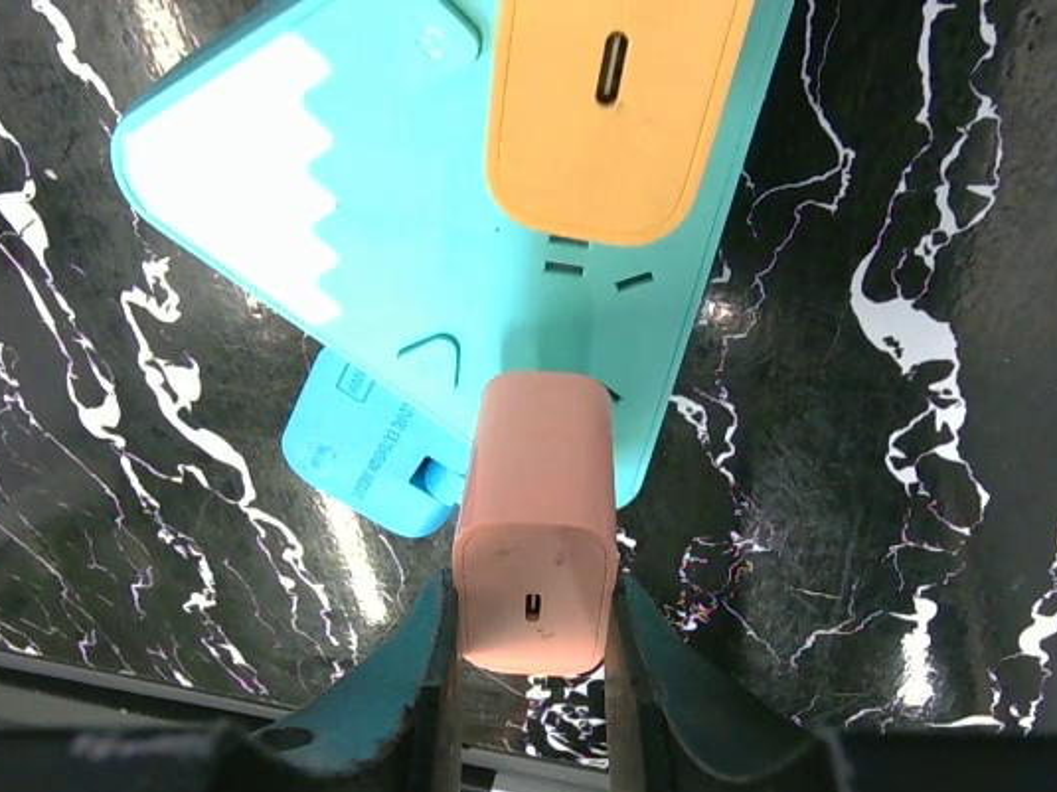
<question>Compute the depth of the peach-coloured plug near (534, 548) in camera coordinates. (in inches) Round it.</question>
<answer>5 inches.</answer>
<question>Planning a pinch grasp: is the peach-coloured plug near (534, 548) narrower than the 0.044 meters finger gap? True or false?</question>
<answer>True.</answer>
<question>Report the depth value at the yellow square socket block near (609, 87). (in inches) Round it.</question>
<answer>3 inches.</answer>
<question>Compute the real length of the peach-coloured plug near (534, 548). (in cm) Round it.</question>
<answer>6 centimeters.</answer>
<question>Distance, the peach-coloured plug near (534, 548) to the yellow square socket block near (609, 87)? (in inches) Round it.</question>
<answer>3 inches.</answer>
